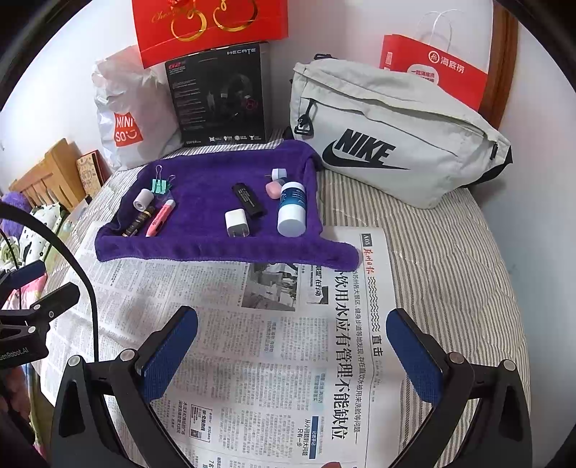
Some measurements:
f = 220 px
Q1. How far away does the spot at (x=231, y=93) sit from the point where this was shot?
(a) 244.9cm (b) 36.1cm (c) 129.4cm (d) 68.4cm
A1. (b)

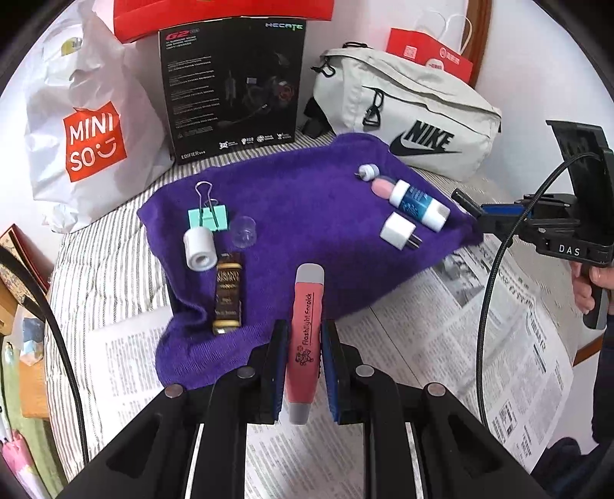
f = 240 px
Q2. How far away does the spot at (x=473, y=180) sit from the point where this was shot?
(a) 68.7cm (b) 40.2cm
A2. (b)

